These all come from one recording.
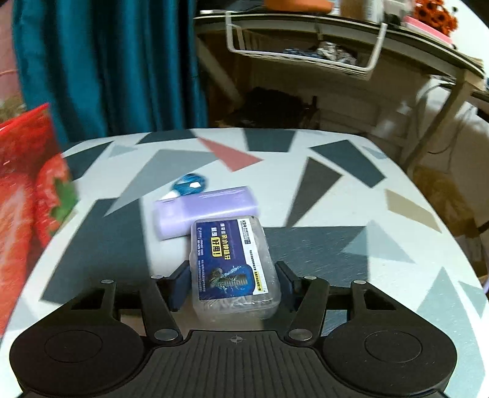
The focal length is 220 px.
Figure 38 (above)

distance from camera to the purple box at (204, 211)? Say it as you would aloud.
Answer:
one hundred ninety-six millimetres
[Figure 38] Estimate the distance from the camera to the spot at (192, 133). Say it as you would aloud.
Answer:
four hundred three millimetres
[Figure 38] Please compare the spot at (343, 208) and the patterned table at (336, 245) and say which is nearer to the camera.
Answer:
the patterned table at (336, 245)
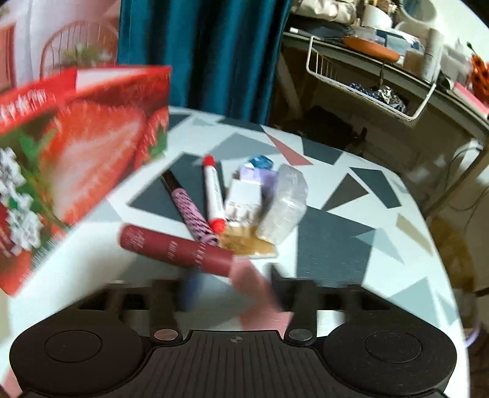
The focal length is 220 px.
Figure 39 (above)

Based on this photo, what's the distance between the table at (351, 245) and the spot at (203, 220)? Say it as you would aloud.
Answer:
one hundred seventy-six millimetres
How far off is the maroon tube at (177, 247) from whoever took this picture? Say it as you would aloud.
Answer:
one hundred eighty-four millimetres
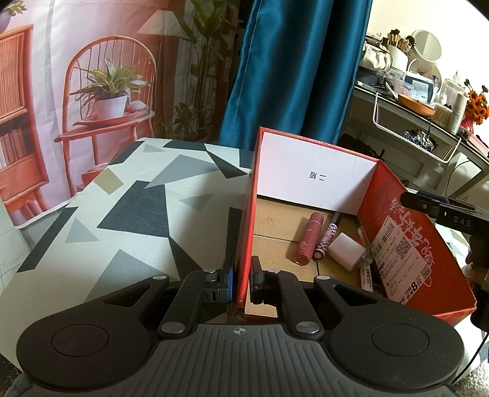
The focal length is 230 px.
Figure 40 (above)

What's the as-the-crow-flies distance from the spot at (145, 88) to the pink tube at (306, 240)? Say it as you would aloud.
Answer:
nine hundred fourteen millimetres
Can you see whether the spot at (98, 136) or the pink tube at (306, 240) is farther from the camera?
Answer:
the spot at (98, 136)
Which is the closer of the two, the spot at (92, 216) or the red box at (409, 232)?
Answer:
the red box at (409, 232)
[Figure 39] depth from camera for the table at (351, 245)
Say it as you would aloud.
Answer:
two hundred forty-nine millimetres
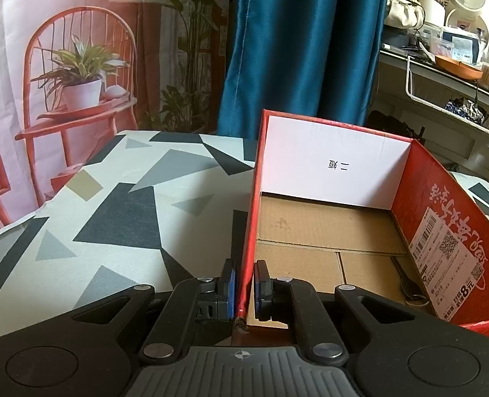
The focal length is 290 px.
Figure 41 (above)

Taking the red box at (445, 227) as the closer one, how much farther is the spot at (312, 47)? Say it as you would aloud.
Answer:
two hundred thirty-one millimetres
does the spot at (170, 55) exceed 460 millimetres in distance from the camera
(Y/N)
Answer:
Y
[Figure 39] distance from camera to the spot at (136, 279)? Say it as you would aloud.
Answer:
one hundred seventy-eight millimetres
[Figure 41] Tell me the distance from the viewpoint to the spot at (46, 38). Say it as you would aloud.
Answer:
five hundred eighty-five millimetres
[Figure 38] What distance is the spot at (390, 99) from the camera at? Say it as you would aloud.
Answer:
seven hundred five millimetres
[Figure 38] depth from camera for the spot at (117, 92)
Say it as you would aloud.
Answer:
four hundred eight millimetres
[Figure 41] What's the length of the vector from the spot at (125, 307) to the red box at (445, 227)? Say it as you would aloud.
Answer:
three hundred twenty-seven millimetres
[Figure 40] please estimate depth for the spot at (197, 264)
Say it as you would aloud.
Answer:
two hundred seventy-seven millimetres
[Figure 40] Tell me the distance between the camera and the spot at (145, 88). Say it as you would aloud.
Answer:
eight hundred twenty-nine millimetres
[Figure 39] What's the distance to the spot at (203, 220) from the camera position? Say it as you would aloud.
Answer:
two hundred twenty-six millimetres
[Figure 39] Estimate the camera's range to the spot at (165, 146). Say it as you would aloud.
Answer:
three hundred forty-two millimetres
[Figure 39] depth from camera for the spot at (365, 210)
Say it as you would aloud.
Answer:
three hundred twelve millimetres
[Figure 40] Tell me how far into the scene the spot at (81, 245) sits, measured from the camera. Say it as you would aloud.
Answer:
two hundred fifty-five millimetres
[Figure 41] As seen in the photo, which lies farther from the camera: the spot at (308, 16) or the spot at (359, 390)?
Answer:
the spot at (308, 16)
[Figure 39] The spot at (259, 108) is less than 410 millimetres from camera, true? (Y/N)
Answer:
N
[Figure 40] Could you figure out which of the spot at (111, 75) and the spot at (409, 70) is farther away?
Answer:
the spot at (409, 70)
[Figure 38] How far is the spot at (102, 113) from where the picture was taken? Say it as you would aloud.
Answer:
four hundred twenty-two millimetres
